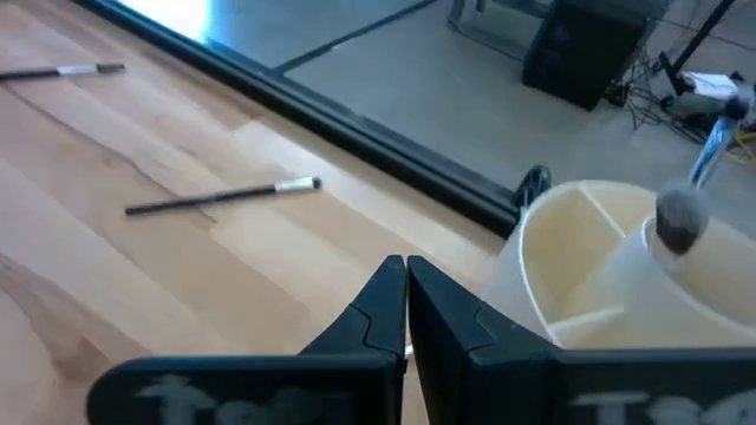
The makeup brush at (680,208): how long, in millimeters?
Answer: 25mm.
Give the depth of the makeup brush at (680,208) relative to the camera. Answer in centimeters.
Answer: 13.2cm.
